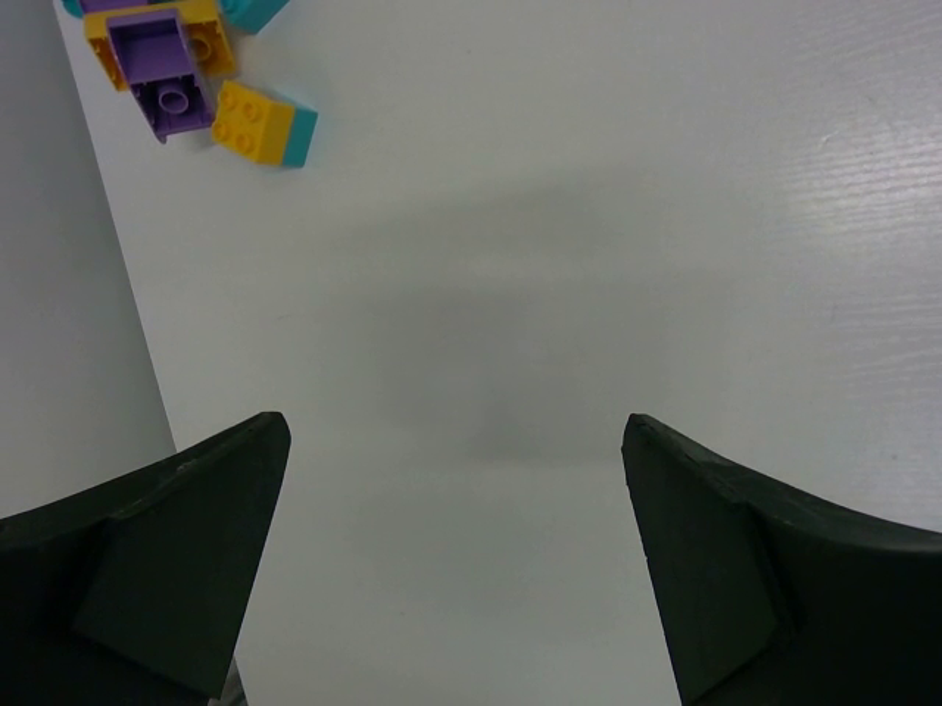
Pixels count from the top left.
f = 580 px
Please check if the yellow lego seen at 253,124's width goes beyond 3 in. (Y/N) N
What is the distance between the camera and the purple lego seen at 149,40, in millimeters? 266 mm
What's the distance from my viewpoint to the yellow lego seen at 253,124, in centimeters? 28.4 cm
